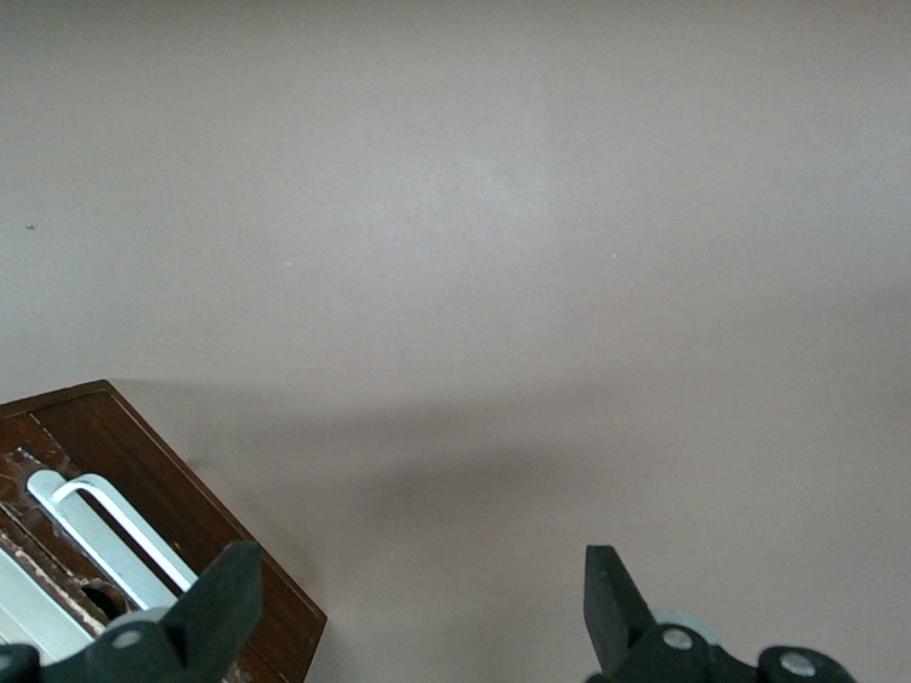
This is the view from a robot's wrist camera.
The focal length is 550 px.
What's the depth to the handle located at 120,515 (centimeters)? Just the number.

43.0

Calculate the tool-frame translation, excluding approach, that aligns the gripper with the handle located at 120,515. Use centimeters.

left 25.3 / down 12.1

